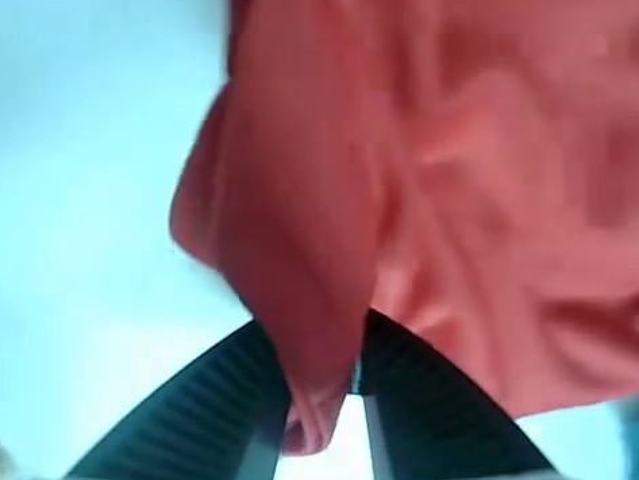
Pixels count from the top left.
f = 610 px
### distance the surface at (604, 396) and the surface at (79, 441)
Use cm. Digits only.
15.9

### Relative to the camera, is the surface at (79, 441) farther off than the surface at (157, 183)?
Yep.

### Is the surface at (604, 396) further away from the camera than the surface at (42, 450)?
Nope.

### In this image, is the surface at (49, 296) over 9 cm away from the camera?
Yep.

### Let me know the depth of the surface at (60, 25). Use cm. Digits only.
14.4

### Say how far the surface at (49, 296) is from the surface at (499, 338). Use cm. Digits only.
12.6

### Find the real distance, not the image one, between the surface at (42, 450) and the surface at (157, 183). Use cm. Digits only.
10.1

